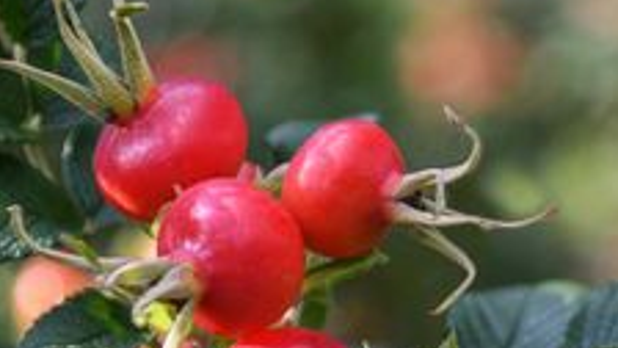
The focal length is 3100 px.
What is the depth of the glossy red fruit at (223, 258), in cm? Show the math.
Edge pixels: (234, 178), (234, 339)
Physical span ≈ 2.2 cm
Span in the image = 339 − 178 = 161 px
Depth = focal length × physical span / span in the image = 3100 × 2.2 / 161 = 42.4 cm
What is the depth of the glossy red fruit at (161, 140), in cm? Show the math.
Edge pixels: (96, 184), (241, 105)
Physical span ≈ 2.4 cm
Span in the image = √((241 − 96)² + (184 − 105)²) = 165 px
Depth = focal length × physical span / span in the image = 3100 × 2.4 / 165 = 45.1 cm
